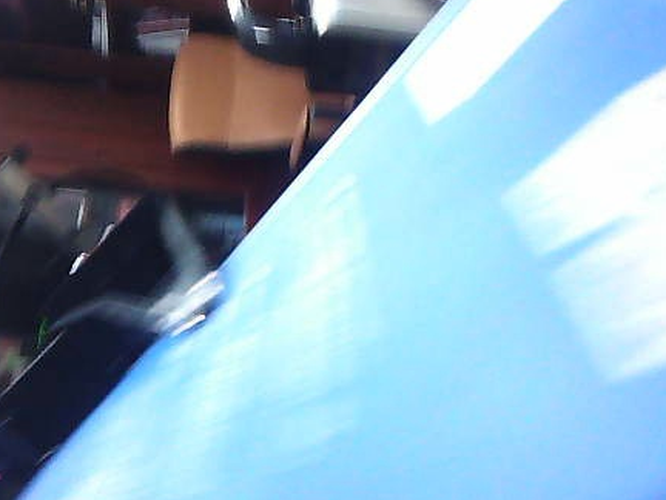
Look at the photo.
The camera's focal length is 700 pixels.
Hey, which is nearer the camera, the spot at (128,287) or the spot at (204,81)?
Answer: The spot at (128,287).
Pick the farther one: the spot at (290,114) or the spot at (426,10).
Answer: The spot at (290,114).
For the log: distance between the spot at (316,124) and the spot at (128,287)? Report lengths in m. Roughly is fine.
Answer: 2.4 m.
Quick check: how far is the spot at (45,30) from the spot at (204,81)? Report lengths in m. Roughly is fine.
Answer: 0.6 m.
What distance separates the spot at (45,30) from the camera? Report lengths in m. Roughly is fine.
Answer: 2.6 m.
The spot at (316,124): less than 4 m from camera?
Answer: Yes.
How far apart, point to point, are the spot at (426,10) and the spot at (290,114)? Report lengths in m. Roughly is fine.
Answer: 2.3 m.
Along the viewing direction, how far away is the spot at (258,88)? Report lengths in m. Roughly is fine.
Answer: 2.8 m.
